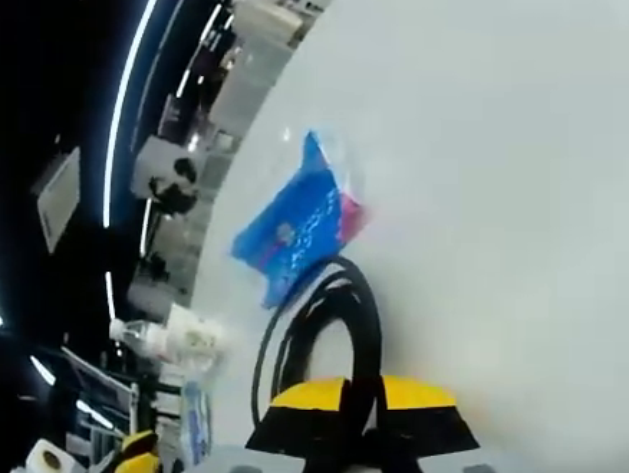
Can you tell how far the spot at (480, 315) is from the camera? 9.1 cm
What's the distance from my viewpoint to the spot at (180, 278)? 510.8 cm
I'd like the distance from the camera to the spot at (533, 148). 8.8 cm
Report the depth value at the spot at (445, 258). 11.5 cm
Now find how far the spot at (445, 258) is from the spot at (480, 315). 3.0 cm
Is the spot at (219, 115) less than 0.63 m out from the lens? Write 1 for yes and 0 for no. 0
